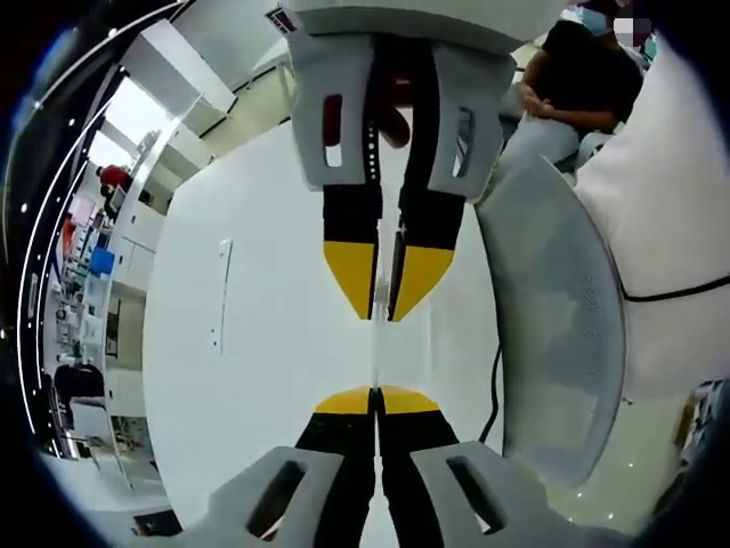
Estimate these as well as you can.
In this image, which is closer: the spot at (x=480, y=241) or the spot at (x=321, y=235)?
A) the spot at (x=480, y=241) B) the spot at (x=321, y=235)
A)
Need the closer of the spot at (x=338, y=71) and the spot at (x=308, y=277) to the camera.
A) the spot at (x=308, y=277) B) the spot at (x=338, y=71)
B)
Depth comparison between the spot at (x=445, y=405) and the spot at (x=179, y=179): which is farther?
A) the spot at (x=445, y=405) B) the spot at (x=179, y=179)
B)
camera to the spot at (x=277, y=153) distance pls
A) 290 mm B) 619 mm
B)
